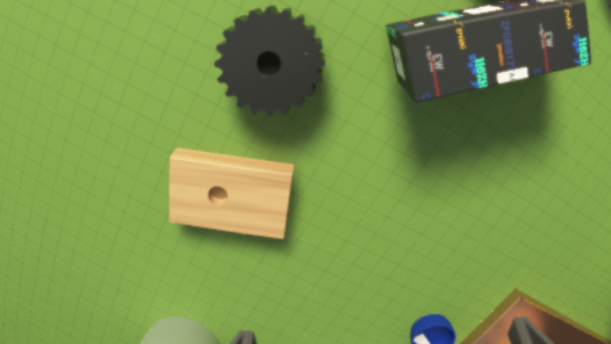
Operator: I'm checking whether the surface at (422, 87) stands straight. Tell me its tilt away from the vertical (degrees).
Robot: 89°
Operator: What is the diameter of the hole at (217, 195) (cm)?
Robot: 1.1 centimeters
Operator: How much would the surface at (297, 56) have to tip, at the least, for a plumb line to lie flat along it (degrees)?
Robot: 90°
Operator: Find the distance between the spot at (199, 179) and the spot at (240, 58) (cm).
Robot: 7.0 centimeters
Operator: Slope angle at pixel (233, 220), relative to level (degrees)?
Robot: 0°
